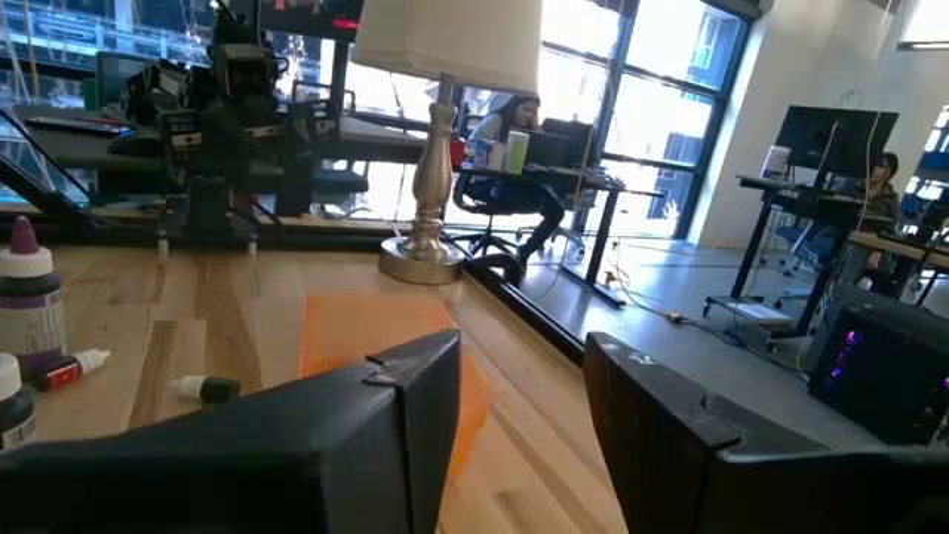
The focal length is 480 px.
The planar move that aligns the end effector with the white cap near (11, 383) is 23.6 cm left and 7.5 cm down.
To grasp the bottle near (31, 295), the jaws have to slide left.
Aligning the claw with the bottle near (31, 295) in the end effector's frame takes 32.9 cm left and 7.9 cm down.
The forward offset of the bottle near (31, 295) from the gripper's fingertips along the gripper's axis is 21.1 cm.
